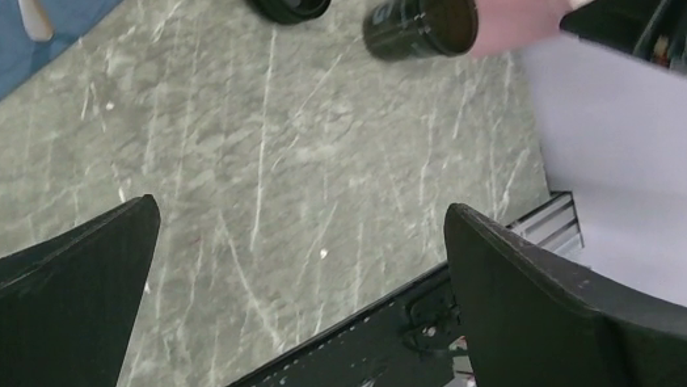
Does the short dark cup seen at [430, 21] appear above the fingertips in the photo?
yes
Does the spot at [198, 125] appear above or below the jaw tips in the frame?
above
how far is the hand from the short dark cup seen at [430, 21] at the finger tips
38.6 centimeters
